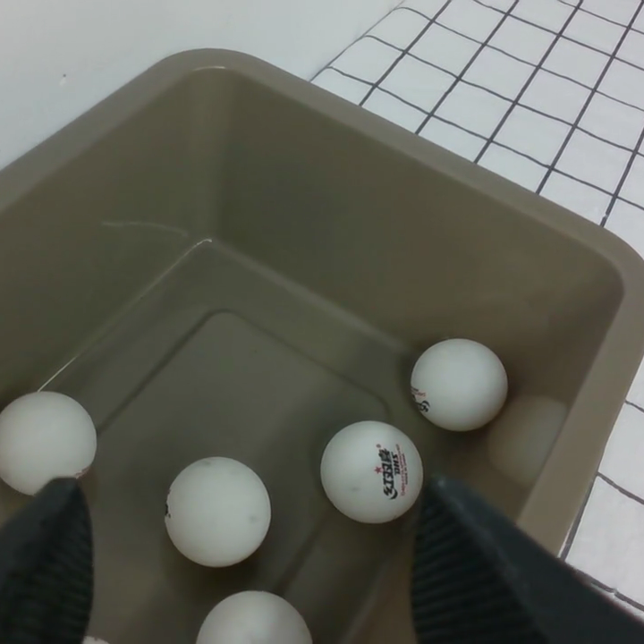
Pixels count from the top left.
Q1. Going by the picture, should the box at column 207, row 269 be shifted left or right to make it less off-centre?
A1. right

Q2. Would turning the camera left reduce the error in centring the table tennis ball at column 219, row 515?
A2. yes

